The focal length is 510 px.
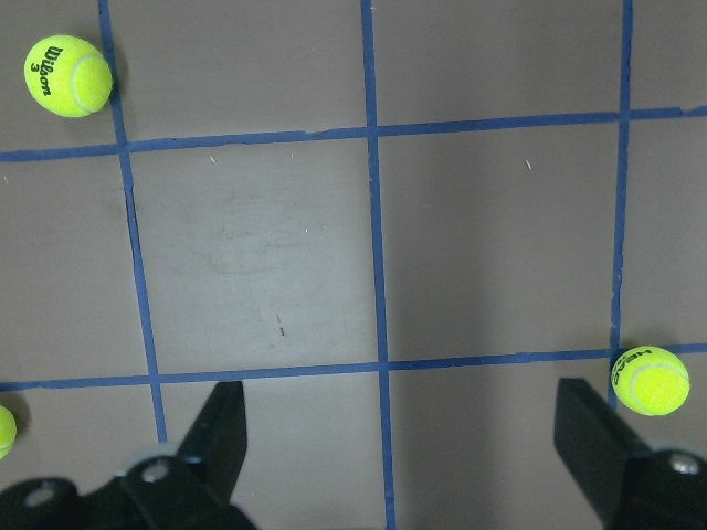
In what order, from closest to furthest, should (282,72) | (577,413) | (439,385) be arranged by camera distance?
(577,413) → (282,72) → (439,385)

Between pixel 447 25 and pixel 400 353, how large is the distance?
31.9 cm

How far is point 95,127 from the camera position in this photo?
0.489m

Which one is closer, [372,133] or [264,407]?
[372,133]

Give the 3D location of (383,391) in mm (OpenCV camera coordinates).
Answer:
(28, 129, 529)

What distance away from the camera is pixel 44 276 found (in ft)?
1.678

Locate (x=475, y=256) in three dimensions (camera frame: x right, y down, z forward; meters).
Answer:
(0.118, -0.010, 0.508)

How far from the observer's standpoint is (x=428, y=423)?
534mm

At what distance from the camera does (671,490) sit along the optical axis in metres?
0.096

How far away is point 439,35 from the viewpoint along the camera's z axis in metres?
0.478

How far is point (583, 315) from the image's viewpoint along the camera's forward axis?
517 millimetres

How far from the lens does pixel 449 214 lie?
50.2 cm

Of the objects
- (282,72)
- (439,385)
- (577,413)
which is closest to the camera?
(577,413)

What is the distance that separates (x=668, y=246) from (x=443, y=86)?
10.79 inches

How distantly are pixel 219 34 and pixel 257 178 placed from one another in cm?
13.6

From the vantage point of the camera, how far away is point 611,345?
20.52 inches

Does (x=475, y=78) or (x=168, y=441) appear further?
(x=168, y=441)

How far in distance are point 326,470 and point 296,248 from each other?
23.8 cm

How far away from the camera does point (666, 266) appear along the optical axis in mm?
510

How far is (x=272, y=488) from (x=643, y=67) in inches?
22.10

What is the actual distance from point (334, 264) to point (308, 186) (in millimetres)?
81

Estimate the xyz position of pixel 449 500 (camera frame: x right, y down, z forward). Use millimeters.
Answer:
(99, 250, 547)
